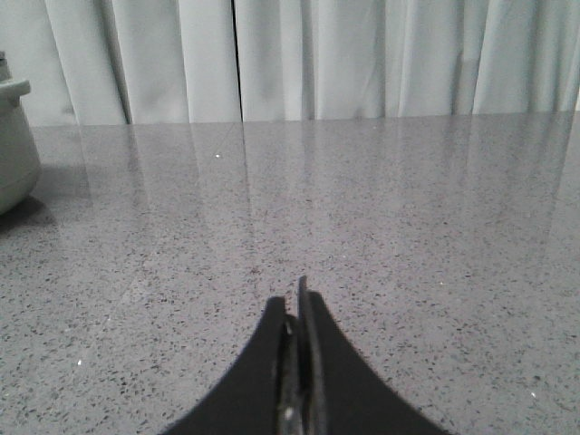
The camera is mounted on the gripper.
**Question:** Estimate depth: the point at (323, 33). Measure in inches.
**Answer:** Around 27.5 inches.

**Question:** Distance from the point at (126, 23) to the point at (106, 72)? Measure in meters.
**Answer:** Somewhere around 0.087 meters.

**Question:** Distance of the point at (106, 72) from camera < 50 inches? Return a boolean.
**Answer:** true

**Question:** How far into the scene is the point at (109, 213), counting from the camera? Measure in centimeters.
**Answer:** The depth is 41.9 centimeters.

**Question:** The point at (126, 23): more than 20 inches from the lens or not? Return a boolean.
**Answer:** true

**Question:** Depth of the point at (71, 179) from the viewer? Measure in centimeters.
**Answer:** 51.1 centimeters from the camera.

